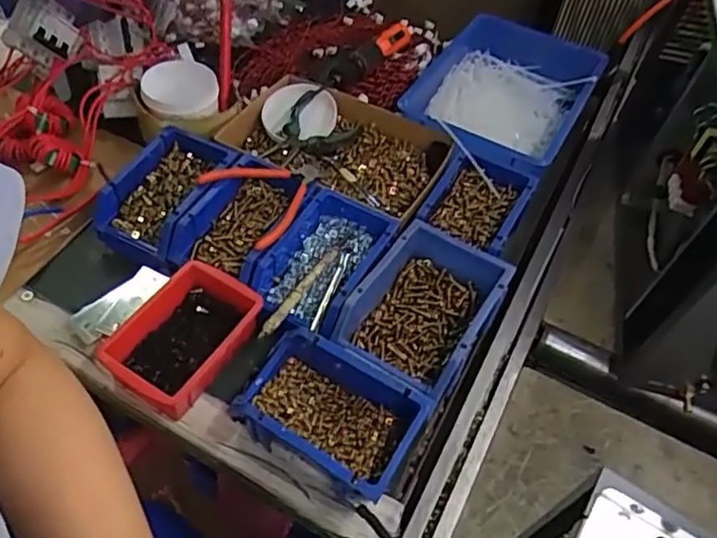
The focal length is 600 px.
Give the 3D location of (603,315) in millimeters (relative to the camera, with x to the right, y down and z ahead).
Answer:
(294, 56, 740)

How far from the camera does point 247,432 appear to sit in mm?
570

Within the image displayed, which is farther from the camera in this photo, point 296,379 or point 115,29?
point 115,29

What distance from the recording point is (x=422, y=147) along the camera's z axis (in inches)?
31.12

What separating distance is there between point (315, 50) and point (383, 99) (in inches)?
6.60

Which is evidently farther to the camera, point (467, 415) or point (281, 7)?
point (281, 7)

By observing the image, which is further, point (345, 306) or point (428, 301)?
point (428, 301)

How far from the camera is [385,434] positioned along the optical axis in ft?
1.806

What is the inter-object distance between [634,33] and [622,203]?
27.7 cm

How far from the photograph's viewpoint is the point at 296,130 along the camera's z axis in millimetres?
778

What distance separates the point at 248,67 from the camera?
909 millimetres

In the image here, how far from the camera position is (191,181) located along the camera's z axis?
70.3 centimetres

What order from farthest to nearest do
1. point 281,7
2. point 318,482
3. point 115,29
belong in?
1. point 281,7
2. point 115,29
3. point 318,482

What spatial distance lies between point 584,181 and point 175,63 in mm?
608

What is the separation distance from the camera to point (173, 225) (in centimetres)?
64.4

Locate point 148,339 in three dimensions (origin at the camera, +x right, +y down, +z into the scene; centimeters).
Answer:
(-21.7, 7.3, 60.3)

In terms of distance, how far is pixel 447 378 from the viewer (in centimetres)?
56.0

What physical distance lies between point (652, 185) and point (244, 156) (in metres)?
0.519

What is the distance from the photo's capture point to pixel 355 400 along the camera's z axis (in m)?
0.579

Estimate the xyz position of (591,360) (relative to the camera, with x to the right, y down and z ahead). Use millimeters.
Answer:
(268, 107, 711)

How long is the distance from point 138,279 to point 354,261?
0.241 m

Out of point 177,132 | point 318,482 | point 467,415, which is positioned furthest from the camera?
point 177,132

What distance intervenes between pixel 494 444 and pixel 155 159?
0.506 m
